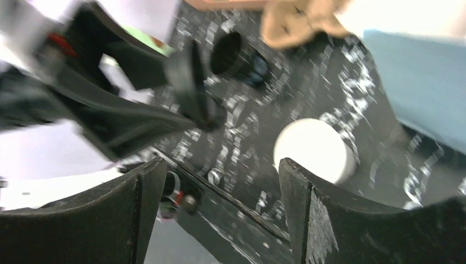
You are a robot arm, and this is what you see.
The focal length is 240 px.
Question: A point further along the ray from the dark cup at pixel column 238, row 63 past the white cup at pixel column 309, row 143 lies on which side of the white cup at pixel column 309, row 143, right or left? Answer in JSON.
Answer: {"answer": "right"}

Question: If the wrist camera were rolled a half turn about its viewing axis before the shot, which side of the white cup at pixel column 309, row 143 would the dark cup at pixel column 238, row 63 appear on, left or right? Answer in JSON.
Answer: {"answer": "right"}

Question: Suppose you tipped the photo onto its side so its top edge faced right. Which of the white cup at pixel column 309, row 143 or the dark cup at pixel column 238, row 63 would sit nearer the right edge? Answer in JSON.
Answer: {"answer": "the dark cup"}

